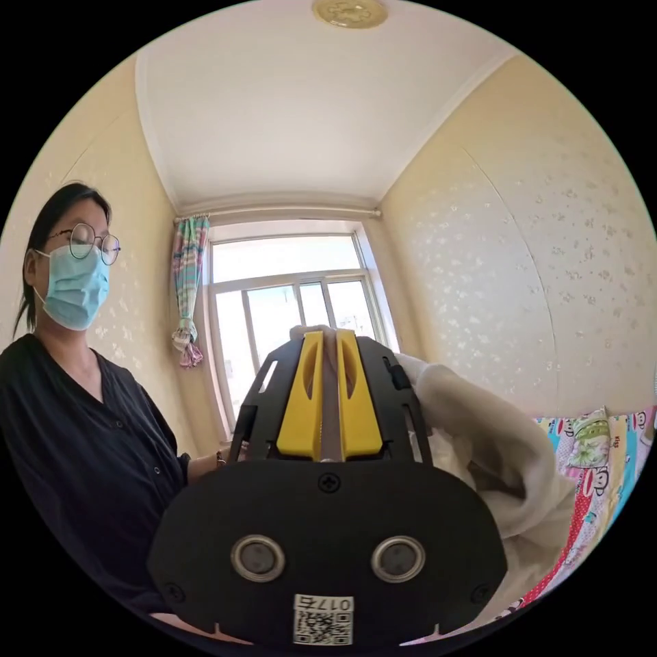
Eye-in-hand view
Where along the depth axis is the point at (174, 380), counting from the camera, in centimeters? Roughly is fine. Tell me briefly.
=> From where the picture was taken, the point at (174, 380) is about 141 cm away.
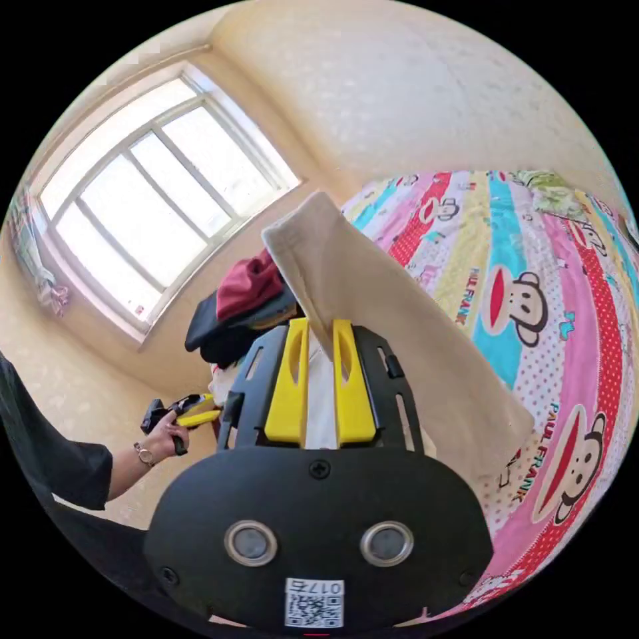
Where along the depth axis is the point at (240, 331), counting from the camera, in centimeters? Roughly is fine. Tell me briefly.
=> From where the picture was taken, the point at (240, 331) is about 61 cm away.
